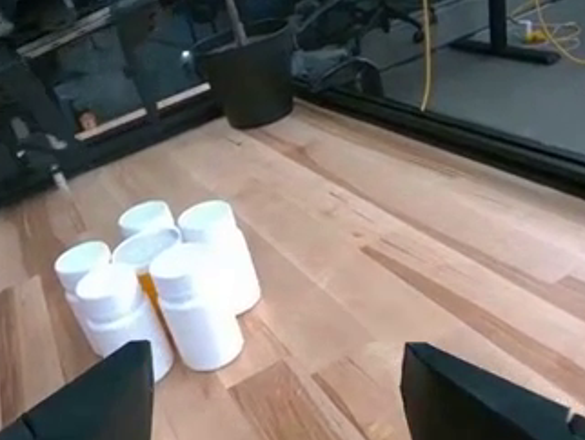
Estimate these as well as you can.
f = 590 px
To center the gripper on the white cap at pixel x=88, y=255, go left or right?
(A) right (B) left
(B) left

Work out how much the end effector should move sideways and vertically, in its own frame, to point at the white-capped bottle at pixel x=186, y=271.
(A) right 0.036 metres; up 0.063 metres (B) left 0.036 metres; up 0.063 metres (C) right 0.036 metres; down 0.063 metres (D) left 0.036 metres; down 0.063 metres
(D) left 0.036 metres; down 0.063 metres

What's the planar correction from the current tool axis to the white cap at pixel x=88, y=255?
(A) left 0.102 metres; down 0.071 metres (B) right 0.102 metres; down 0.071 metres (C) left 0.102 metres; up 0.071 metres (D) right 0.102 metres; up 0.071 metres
(A) left 0.102 metres; down 0.071 metres

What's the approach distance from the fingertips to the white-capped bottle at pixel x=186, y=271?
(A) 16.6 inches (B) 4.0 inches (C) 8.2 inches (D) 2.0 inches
(C) 8.2 inches

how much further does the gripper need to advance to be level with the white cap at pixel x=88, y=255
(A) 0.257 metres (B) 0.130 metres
(A) 0.257 metres

